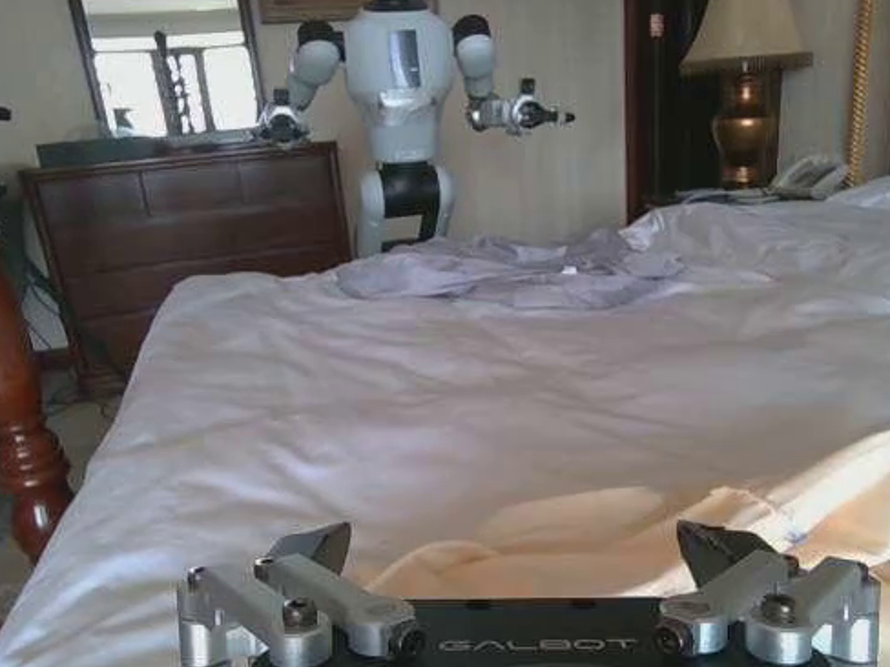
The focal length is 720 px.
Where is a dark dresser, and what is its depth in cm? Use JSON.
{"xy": [192, 236], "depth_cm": 287.9}
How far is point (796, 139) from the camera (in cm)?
263.2
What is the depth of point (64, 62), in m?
2.943
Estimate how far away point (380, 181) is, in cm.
200.9
